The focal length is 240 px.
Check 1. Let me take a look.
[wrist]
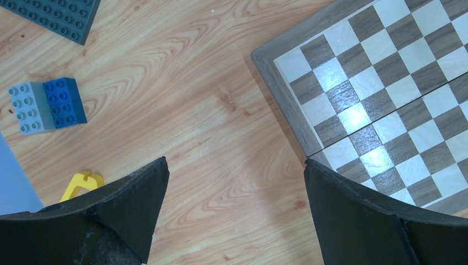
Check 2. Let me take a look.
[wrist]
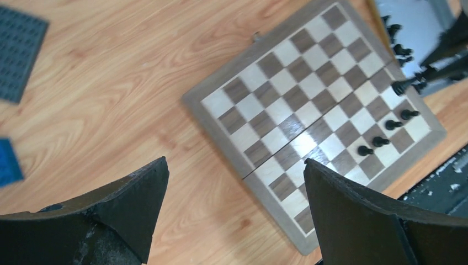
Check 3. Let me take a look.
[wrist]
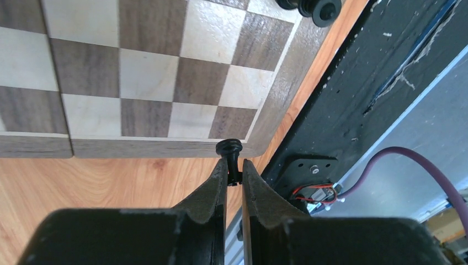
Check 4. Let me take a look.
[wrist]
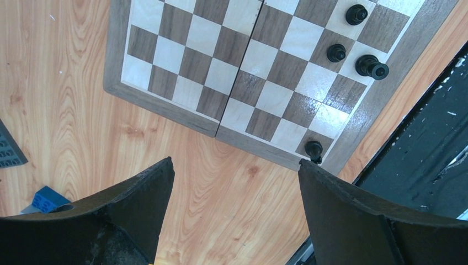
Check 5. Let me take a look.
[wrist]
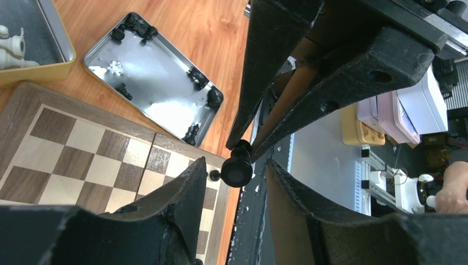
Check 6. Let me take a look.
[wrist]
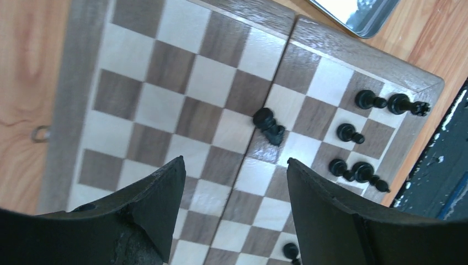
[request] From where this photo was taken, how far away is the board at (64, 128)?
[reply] 17 cm
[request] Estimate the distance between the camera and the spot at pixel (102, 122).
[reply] 17 cm
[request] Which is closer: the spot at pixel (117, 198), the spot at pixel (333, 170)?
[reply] the spot at pixel (117, 198)
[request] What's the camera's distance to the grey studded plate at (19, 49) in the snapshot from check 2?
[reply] 33 cm
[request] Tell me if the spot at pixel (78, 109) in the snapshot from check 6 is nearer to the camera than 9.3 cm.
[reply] no
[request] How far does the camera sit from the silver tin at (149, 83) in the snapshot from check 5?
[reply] 35 cm
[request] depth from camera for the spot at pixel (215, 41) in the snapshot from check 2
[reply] 36 cm
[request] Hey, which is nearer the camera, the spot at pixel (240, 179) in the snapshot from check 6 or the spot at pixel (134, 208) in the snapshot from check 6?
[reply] the spot at pixel (134, 208) in the snapshot from check 6
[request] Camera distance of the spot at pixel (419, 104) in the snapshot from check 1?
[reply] 27 cm
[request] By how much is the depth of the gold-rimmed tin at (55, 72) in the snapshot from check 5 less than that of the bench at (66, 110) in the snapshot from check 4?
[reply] 8 cm
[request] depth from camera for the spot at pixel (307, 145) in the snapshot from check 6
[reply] 20 cm
